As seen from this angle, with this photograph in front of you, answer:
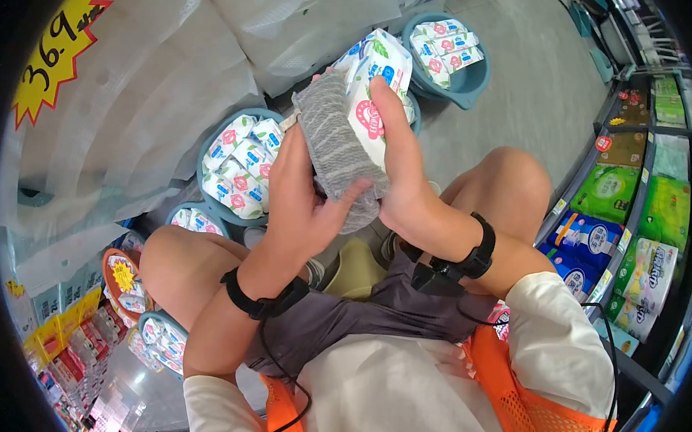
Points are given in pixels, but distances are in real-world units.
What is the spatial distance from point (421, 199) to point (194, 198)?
2.448ft

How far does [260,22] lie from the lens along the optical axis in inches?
8.35

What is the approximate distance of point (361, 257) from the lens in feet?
2.132

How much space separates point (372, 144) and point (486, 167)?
0.767 feet

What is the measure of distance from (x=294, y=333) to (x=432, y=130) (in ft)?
2.314

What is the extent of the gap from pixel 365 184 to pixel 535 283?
233 millimetres

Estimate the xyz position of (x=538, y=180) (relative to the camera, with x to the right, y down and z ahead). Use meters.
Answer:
(0.265, -0.049, 0.246)

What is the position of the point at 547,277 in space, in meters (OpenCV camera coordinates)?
(0.245, 0.077, 0.206)

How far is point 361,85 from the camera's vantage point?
6.88 inches

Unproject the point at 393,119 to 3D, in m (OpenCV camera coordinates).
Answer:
(0.037, -0.076, 0.175)

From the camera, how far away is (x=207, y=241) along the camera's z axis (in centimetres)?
31.5

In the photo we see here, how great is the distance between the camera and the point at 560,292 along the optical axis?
0.588 feet

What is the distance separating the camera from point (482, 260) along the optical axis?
0.219 meters

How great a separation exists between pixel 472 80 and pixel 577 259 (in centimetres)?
70.2

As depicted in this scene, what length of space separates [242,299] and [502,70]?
3.652 ft

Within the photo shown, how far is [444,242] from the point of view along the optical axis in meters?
0.214

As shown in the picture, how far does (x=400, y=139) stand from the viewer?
17.7cm

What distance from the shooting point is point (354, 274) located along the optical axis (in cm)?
60.6
